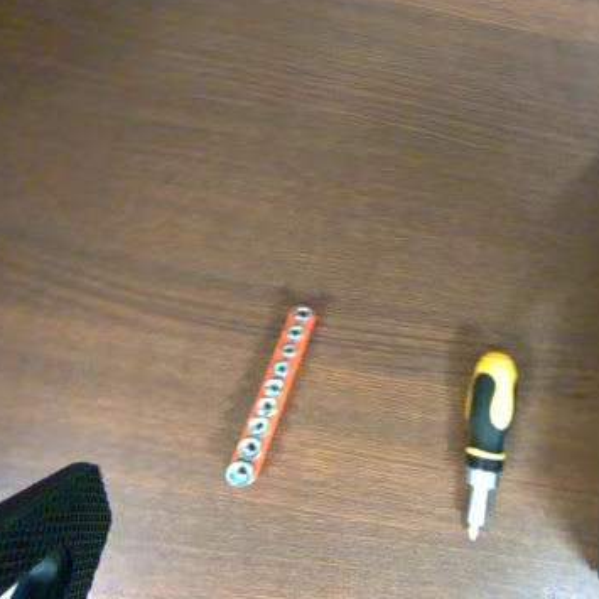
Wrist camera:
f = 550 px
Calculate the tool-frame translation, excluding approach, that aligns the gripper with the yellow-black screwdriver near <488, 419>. Shift 7.5 cm to the right and 14.9 cm down.
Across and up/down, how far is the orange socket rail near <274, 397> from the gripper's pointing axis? To center the orange socket rail near <274, 397> on the tool axis, the gripper moves 6.1 cm to the left and 14.0 cm down.
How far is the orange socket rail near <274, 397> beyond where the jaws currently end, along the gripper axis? Still 21.6 cm.
